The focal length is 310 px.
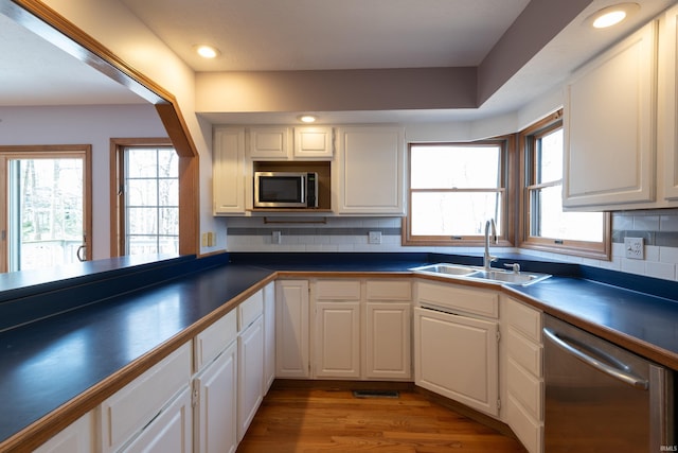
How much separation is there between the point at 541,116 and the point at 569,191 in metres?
0.77

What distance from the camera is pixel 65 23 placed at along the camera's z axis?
129 centimetres

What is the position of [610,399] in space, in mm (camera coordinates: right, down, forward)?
(953, 605, 1100)

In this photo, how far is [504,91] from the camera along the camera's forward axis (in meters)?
2.09

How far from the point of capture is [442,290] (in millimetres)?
2100

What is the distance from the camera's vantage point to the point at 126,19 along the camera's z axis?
168 cm

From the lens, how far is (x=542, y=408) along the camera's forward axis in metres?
1.50

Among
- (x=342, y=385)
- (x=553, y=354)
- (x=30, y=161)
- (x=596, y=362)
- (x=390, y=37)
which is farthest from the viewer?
(x=30, y=161)

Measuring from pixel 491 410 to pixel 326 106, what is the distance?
231 centimetres

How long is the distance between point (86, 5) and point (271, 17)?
87 cm

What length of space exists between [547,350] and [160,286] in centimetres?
204

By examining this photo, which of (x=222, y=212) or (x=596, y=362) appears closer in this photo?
(x=596, y=362)

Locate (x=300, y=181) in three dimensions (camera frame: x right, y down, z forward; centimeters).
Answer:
(-32, -36, 257)

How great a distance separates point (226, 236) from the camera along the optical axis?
9.68ft

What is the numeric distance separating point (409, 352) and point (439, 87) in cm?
198

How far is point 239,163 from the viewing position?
267 cm

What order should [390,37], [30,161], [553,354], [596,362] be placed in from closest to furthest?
[596,362] < [553,354] < [390,37] < [30,161]

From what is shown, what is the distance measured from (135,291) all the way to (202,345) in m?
0.74

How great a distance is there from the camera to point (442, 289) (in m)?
2.10

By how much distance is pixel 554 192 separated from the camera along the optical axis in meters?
2.35

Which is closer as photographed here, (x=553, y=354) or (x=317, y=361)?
(x=553, y=354)

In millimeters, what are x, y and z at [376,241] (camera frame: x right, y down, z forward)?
(345, 136, 2879)

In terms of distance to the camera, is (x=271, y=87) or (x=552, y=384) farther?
(x=271, y=87)
